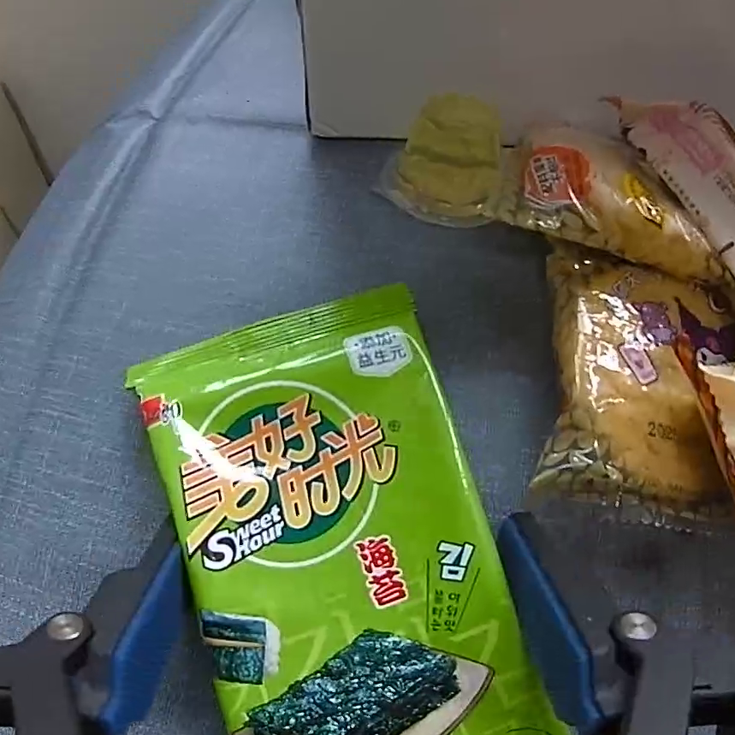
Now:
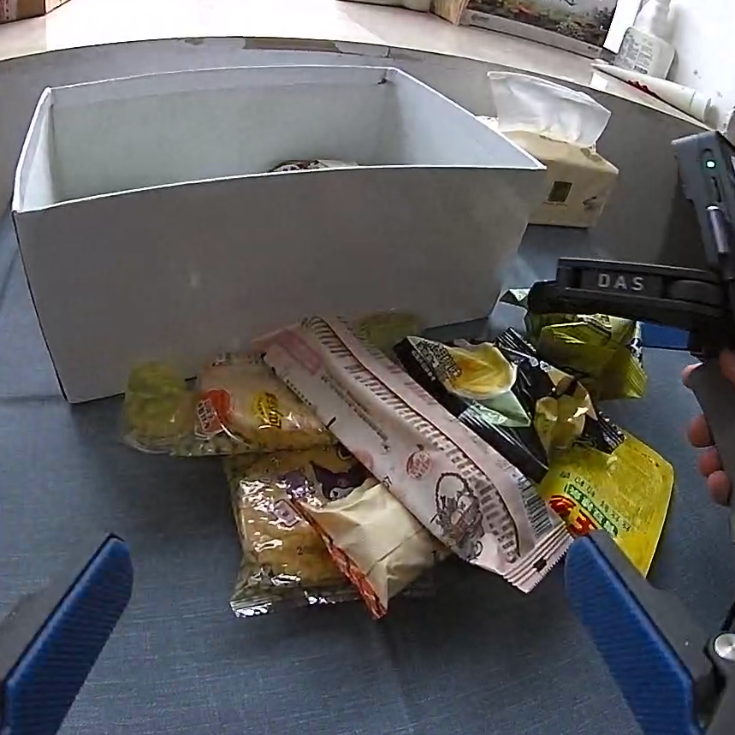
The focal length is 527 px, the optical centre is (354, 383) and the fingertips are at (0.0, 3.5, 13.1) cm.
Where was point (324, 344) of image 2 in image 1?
[724, 139]
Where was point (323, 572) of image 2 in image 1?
[676, 476]
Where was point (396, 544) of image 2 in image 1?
out of view
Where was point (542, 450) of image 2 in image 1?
out of view
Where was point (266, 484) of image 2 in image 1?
[614, 309]
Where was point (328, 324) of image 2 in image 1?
[724, 119]
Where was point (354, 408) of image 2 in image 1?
out of view
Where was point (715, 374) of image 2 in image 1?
out of view
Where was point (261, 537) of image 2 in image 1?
[602, 388]
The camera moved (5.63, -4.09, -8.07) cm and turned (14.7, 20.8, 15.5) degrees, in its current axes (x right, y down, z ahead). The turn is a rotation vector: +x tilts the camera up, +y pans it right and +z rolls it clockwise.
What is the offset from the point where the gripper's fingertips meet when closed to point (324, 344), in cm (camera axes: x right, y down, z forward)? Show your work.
In image 1: (724, 139)
Lens distortion: too large to triangulate
Estimated depth ≈ 24.6 cm
Right of the camera = (x − centre x) × depth / focal length = (324 − 354) × 24.6 / 527 = -1.4 cm
Down from the camera = (y − centre y) × depth / focal length = (344 − 383) × 24.6 / 527 = -1.8 cm
Offset = (right, down, depth) − fingertips = (-1.4, -1.8, 24.6) − (0.0, 3.5, 13.1) = (-1.4, -5.3, 11.5) cm
Would the fingertips close on that exact spot? no
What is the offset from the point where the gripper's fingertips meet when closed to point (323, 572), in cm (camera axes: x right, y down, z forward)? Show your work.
In image 1: (676, 476)
Lens distortion: too large to triangulate
Estimated depth ≈ 20.5 cm
Right of the camera ≈ -1.3 cm
Down from the camera ≈ 7.7 cm
Offset = (right, down, depth) − fingertips = (-1.3, 7.7, 20.5) − (0.0, 3.5, 13.1) = (-1.3, 4.2, 7.4) cm
Would the fingertips close on that exact spot? no
